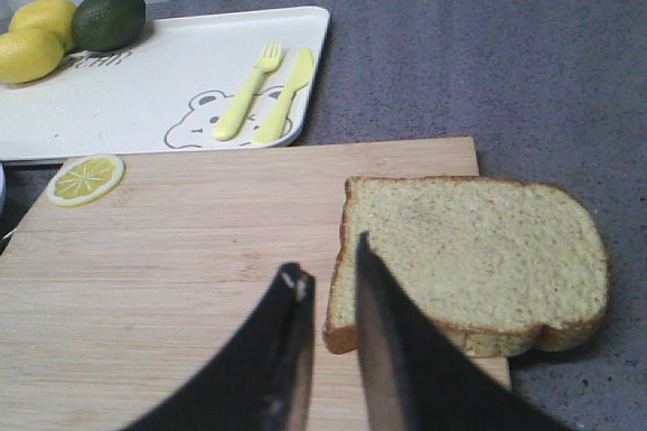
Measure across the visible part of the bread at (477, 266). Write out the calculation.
Physical size ≈ 14.1 cm
Opposite edges: (336, 263), (609, 270)
Size in pixels = √((609 - 336)² + (270 - 263)²) = 273 px
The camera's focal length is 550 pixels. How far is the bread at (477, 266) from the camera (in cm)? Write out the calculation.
Distance = focal length · physical size / size in pixels = 550 · 14.1 / 273 = 28.4 cm
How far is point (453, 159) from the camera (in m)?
0.391
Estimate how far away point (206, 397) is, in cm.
6.8
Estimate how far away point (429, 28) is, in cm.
58.7
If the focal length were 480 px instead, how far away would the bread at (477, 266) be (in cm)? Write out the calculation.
Distance = focal length · physical size / size in pixels = 480 · 14.1 / 273 = 24.8 cm
